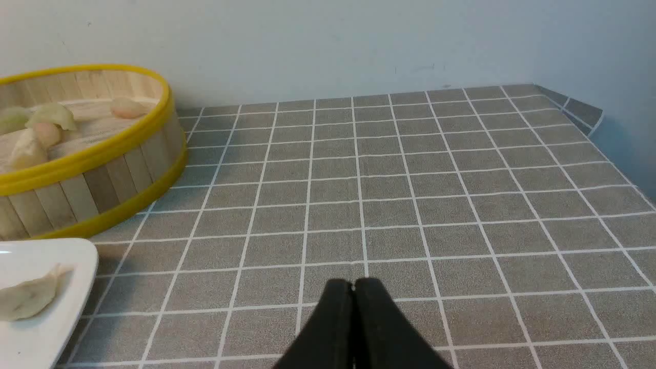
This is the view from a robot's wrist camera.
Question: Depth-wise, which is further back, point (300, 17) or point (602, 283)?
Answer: Point (300, 17).

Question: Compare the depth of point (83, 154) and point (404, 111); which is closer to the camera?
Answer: Point (83, 154).

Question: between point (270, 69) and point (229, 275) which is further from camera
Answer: Point (270, 69).

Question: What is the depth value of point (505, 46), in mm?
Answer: 582 millimetres.

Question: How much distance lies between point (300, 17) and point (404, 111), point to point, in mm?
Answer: 166 millimetres.

